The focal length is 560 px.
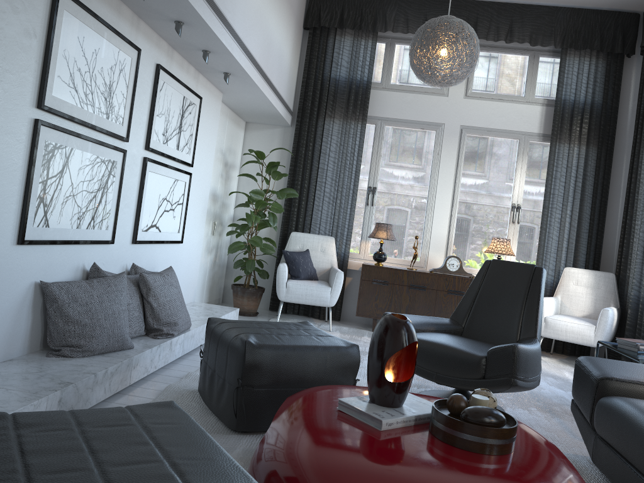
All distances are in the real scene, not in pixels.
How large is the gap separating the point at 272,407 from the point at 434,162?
3789mm

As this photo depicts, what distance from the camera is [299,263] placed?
16.5 ft

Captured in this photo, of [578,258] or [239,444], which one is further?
[578,258]

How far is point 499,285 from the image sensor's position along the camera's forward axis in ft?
10.9

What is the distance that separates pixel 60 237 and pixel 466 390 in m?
2.19

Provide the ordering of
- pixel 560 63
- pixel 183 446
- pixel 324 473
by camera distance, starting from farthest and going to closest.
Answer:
1. pixel 560 63
2. pixel 324 473
3. pixel 183 446

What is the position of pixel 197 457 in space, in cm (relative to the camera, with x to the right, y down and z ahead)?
(-24, 47, 110)

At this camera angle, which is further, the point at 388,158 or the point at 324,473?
the point at 388,158

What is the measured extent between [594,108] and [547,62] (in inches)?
25.4

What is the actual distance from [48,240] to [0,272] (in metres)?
0.29

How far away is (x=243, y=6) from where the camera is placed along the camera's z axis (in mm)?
3624

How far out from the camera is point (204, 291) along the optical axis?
514 cm

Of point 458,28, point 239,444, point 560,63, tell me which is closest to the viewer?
point 239,444

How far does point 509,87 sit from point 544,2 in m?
0.84

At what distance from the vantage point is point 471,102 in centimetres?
555

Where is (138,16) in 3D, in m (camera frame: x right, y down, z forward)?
(-1.00, -1.11, 3.04)

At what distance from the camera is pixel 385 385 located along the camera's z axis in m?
1.69

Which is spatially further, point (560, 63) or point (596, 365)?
point (560, 63)

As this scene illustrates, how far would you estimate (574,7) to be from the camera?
209 inches

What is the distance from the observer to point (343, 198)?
5554 mm

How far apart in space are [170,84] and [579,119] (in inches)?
153

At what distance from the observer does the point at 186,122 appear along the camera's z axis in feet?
12.7

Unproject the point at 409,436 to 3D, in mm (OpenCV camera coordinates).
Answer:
(246, 610, 1566)
